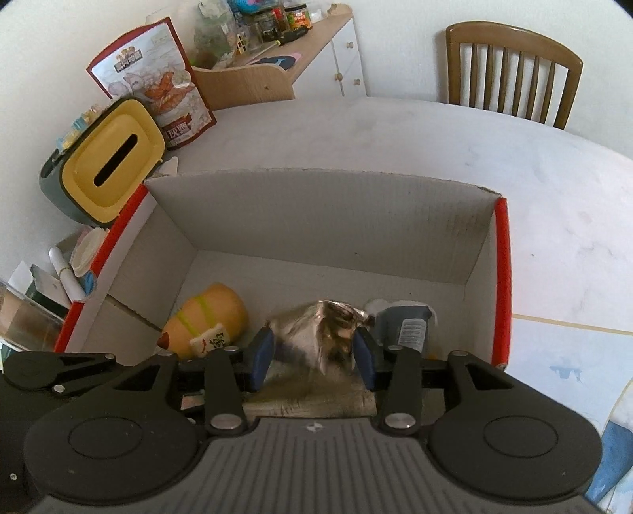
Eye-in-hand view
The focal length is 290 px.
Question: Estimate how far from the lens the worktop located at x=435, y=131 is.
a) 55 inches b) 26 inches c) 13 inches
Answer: c) 13 inches

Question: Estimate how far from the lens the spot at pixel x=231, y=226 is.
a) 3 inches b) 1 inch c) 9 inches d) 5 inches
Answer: c) 9 inches

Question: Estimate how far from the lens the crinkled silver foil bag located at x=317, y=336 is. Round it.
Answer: 5 inches.

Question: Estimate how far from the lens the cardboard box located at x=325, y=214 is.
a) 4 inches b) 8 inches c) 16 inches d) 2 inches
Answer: b) 8 inches

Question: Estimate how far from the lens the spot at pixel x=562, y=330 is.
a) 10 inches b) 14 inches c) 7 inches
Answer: c) 7 inches

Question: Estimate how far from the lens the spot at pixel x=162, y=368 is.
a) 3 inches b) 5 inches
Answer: a) 3 inches

